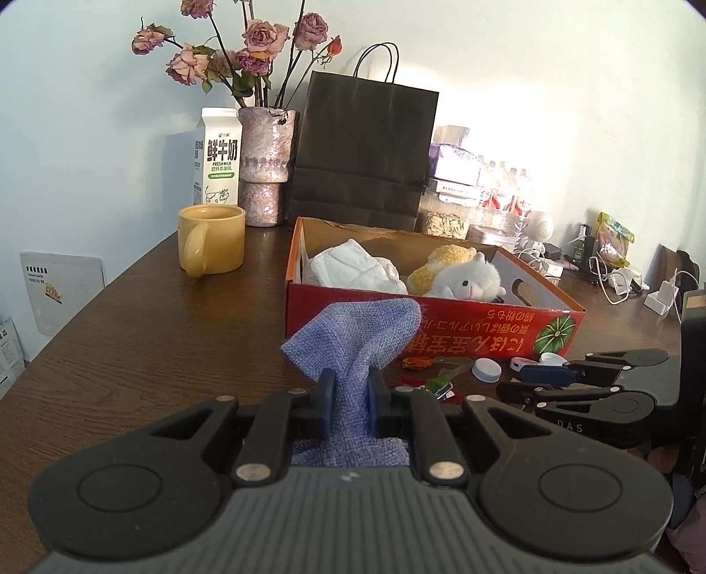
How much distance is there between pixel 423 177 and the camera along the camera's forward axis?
0.608m

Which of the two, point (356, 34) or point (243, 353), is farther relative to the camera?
point (356, 34)

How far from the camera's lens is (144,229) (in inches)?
28.39

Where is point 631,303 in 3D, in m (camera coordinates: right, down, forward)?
(0.720, 0.022, 0.619)

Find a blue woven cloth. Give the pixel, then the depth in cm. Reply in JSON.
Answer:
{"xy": [357, 335], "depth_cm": 15.0}

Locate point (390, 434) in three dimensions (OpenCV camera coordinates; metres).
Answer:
(0.012, 0.043, 0.094)

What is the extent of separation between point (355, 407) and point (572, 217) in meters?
0.960

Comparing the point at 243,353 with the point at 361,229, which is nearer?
the point at 243,353

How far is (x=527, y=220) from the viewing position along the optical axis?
745 mm

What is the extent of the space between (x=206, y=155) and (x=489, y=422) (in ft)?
1.913

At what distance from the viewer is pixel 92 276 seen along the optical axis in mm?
753

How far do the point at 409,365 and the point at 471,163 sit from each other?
1.572ft

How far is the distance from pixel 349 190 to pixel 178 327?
1.423ft

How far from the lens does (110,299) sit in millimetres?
315

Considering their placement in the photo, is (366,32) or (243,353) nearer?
(243,353)

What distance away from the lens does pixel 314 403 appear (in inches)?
3.77

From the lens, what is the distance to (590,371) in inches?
8.55

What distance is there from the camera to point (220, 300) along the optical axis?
0.357 meters
